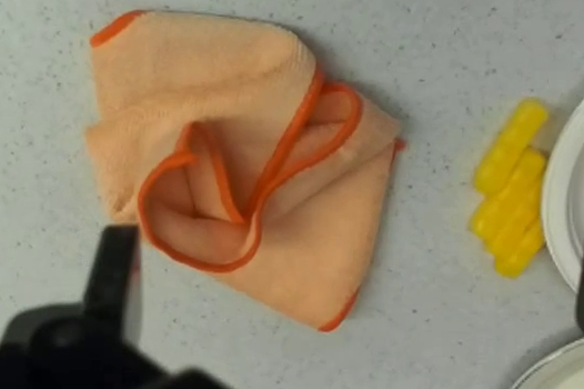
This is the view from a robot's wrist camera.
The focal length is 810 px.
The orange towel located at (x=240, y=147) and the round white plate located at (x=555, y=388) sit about 24.2 cm from each other.
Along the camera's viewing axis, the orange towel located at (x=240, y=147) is 39.8 cm out.
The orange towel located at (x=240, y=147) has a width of 16.4 cm.
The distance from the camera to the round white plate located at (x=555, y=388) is 46.9 cm.
